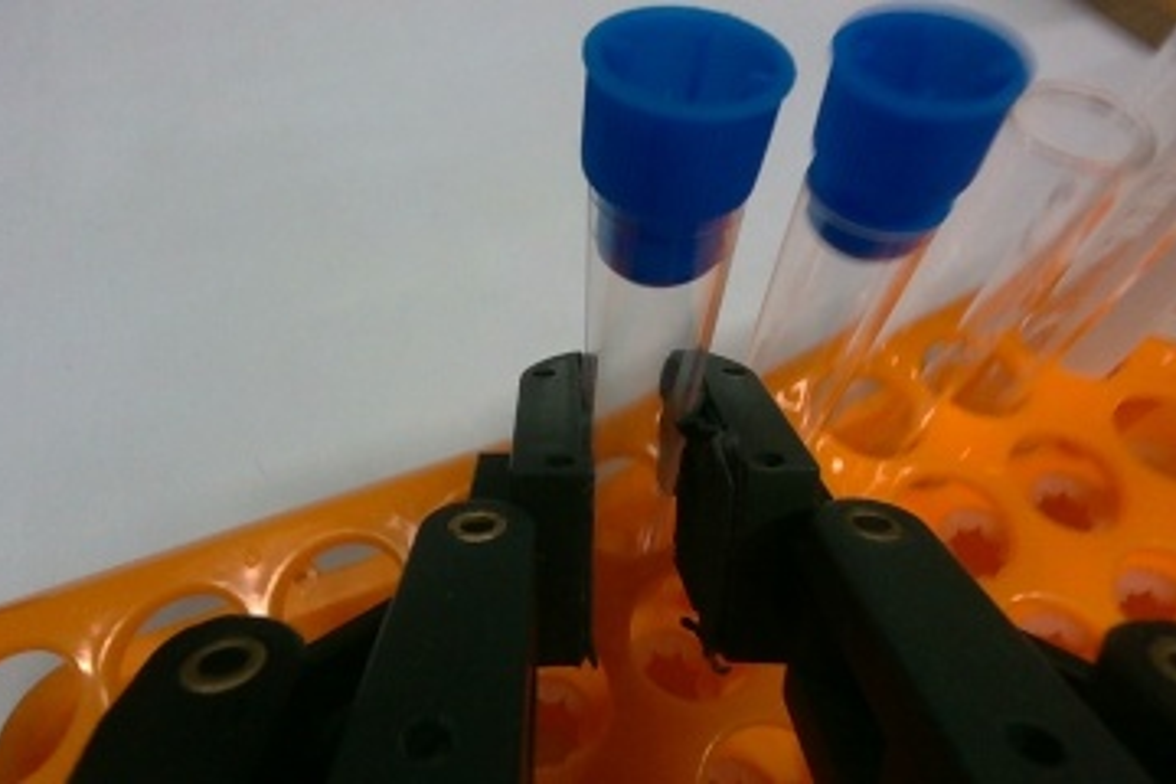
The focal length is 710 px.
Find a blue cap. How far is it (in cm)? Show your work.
Location: (694, 73)
Edge pixels: (582, 142), (765, 149)
Size in pixels = √((765 - 582)² + (149 - 142)²) = 183 px
Physical size ≈ 1.5 cm
Distance from the camera = focal length × physical size / size in pixels = 710 × 1.5 / 183 = 5.8 cm
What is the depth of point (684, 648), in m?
0.089
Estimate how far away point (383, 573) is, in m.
0.107
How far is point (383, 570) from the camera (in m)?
0.107
